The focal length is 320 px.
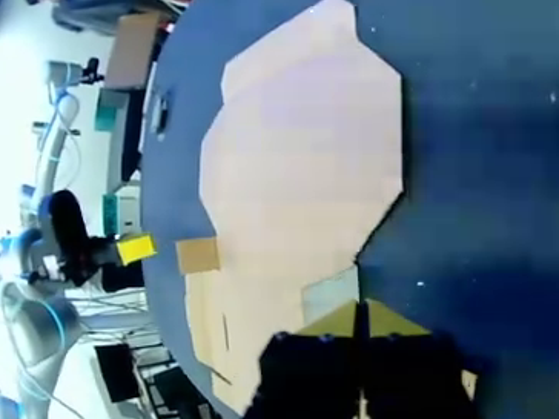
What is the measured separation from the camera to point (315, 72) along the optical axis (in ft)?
0.683

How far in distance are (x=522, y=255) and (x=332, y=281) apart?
116 millimetres

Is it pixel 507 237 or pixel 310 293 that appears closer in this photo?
pixel 507 237

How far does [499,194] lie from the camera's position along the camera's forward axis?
111 millimetres

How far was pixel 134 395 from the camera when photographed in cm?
161.7

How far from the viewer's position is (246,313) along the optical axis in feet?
0.966

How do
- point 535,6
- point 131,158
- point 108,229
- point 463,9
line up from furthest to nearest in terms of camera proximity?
1. point 108,229
2. point 131,158
3. point 463,9
4. point 535,6

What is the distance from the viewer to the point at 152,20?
3.877 ft

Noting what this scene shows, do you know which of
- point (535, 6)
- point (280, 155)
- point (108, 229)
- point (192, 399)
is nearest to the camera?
point (535, 6)

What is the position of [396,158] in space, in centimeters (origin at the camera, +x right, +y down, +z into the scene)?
(5.9, -2.5, 15.2)

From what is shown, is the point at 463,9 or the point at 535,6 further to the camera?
the point at 463,9

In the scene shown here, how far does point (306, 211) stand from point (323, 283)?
49mm

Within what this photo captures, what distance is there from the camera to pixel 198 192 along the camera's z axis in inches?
15.39

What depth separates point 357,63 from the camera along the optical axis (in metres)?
0.176

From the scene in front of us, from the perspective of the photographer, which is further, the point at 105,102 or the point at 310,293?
the point at 105,102

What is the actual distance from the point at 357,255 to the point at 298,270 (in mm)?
57

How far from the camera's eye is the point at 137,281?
6.435ft

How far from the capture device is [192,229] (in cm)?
41.0

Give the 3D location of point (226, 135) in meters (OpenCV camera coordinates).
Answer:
(-0.056, -0.073, 0.322)

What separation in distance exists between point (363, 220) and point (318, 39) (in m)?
0.133

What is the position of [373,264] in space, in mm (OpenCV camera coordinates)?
(51, 31, 170)

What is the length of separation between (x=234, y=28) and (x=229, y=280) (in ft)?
0.922

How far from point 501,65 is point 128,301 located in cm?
212.2
